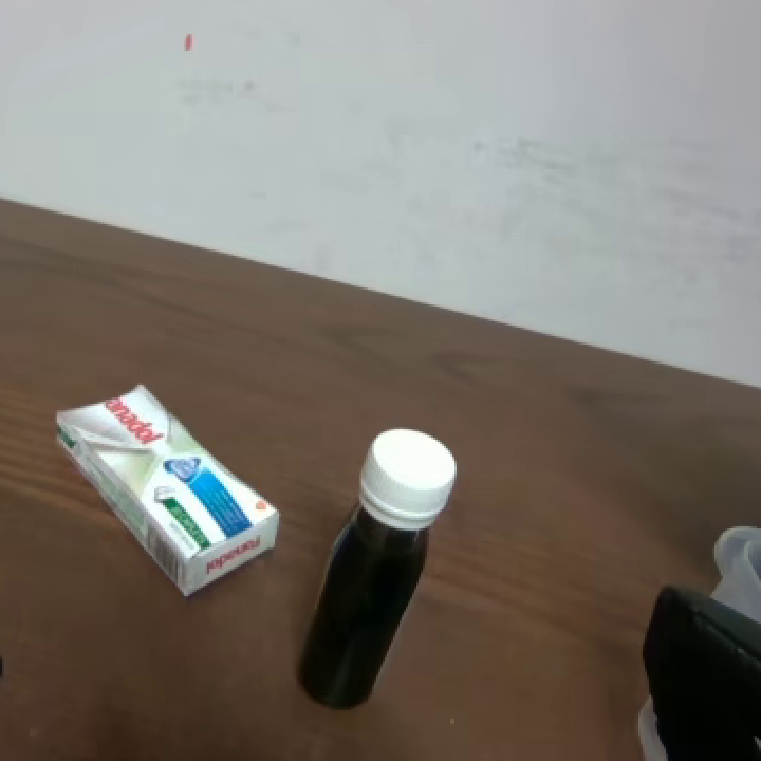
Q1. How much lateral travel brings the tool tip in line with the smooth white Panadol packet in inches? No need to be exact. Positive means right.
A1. -2

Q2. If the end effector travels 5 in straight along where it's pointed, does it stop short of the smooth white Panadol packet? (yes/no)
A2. yes

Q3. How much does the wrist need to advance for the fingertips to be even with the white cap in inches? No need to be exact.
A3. 5

